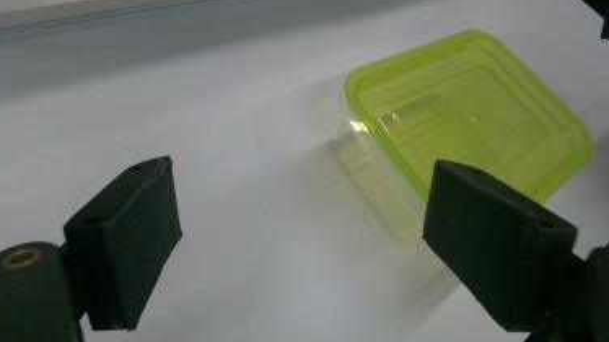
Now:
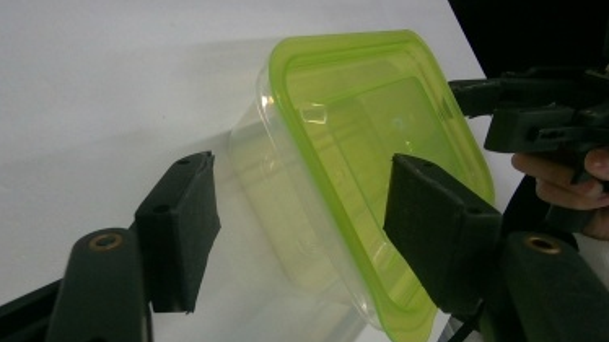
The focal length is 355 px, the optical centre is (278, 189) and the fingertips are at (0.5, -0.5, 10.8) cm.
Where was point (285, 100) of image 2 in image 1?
[362, 111]
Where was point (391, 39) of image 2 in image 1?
[452, 42]
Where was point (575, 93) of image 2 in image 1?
out of view
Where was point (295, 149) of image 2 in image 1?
[378, 146]
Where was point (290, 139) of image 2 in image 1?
[372, 139]
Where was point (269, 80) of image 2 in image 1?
[347, 100]
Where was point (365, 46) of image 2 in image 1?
[423, 55]
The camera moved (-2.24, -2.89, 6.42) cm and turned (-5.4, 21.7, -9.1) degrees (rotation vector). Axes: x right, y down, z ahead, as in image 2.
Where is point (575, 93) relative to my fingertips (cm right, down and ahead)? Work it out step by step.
In image 1: out of view, so can't triangulate
Estimated depth ≈ 22.6 cm
Right of the camera ≈ 19.1 cm
Down from the camera ≈ -6.2 cm
Offset = (right, down, depth) - fingertips = (19.1, -6.2, 22.6) - (0.5, -0.5, 10.8) = (18.6, -5.7, 11.8) cm
Between the fingers? no
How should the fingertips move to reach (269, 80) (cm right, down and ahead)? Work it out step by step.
In image 1: (347, 100)
Lens distortion: small
With the camera's turn undone = (347, 100) rotated by (5.4, -21.7, 9.1) degrees = (228, 66)
Shift in x = 228 - 269 = -41 px
Pixels from centre = 228 - 278 = -50 px
Depth = (focal length · move right - pixels from centre · move ahead) / shift = (355 · (-2.24) - (-50) · 6.42) / (-41) = (-795.2 - (-321)) / (-41) = -474.2 / (-41) = 11.6 cm
Right of the camera = (x - centre x) · depth / focal length = (269 - 278) · 11.6 / 355 = -0.3 cm
Down from the camera = (y - centre y) · depth / focal length = (80 - 189) · 11.6 / 355 = -3.6 cm
Offset = (right, down, depth) - fingertips = (-0.3, -3.6, 11.6) - (0.5, -0.5, 10.8) = (-0.8, -3.1, 0.8) cm
Between the fingers? no
